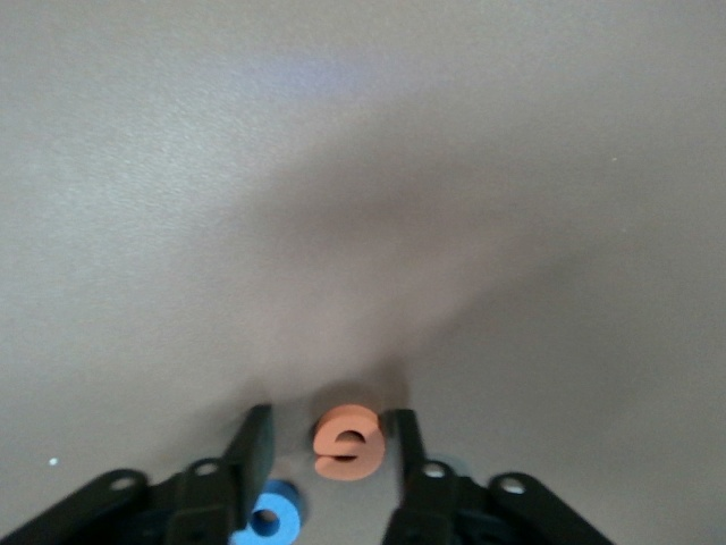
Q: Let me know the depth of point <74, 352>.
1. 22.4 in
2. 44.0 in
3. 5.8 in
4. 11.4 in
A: 3.
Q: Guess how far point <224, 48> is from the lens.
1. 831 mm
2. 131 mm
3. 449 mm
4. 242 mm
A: 2.
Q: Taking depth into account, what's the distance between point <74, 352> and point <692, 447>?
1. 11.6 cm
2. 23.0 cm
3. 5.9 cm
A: 2.
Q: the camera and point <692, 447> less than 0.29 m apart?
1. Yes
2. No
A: 1.
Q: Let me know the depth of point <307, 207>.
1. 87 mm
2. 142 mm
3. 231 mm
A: 2.
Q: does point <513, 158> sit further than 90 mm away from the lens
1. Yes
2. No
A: 1.
